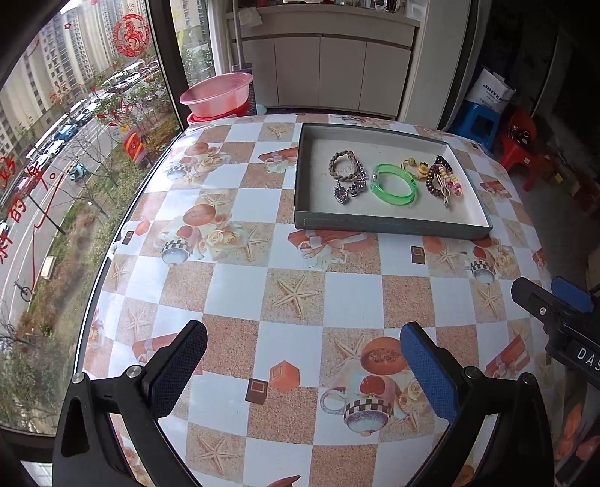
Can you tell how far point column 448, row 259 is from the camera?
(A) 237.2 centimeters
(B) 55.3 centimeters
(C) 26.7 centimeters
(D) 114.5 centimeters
C
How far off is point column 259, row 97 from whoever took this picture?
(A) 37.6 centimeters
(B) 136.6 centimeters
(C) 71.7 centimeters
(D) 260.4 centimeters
B
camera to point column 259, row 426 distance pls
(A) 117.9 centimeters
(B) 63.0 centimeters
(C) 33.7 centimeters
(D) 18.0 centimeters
D
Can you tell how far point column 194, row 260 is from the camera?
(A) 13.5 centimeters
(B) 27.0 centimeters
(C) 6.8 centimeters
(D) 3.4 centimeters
B
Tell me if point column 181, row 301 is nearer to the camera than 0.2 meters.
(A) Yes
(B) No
B
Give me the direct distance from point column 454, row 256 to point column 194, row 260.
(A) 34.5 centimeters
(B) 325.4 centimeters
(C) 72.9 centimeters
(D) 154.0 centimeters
A
